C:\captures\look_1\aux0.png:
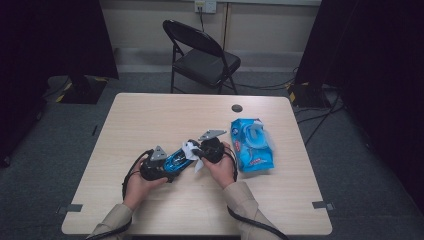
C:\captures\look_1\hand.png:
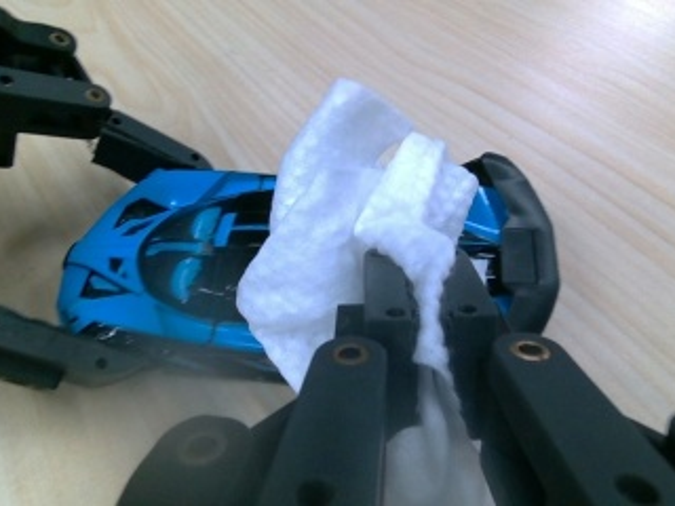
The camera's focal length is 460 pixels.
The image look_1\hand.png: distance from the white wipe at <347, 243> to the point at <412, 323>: 2.7 cm.
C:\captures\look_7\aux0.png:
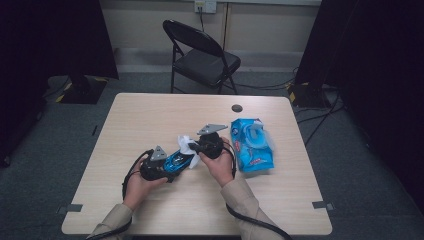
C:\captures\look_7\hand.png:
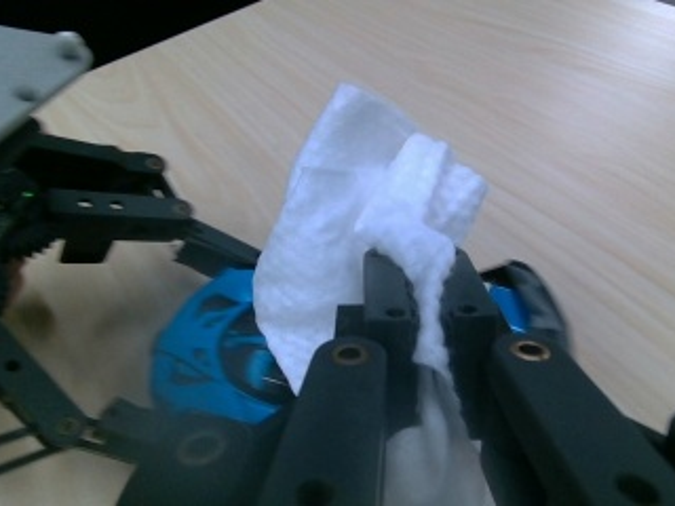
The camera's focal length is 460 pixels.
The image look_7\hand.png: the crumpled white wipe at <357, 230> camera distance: 9.2 cm.
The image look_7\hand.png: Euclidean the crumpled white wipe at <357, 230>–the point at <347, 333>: 2.5 cm.
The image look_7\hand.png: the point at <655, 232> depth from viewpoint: 19.8 cm.
